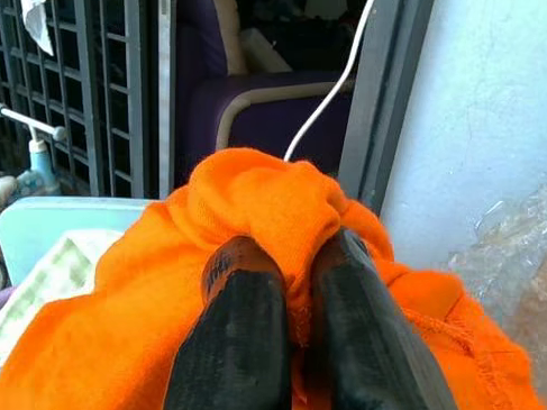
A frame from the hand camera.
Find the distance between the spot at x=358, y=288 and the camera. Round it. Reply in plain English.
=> From the look of it, the spot at x=358, y=288 is 7 centimeters from the camera.
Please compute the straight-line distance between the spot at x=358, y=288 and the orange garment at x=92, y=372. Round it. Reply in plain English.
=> Going straight from the spot at x=358, y=288 to the orange garment at x=92, y=372 covers 6 centimeters.
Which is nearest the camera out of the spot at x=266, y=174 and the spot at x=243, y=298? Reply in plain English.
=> Checking the spot at x=266, y=174 against the spot at x=243, y=298, the one with less depth is the spot at x=243, y=298.
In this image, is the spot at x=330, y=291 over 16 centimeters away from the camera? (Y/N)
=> N
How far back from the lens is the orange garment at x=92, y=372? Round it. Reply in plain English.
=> Along the camera's viewing axis, the orange garment at x=92, y=372 is 9 centimeters out.
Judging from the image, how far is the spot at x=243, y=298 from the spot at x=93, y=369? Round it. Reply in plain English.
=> The distance of the spot at x=243, y=298 from the spot at x=93, y=369 is about 5 centimeters.
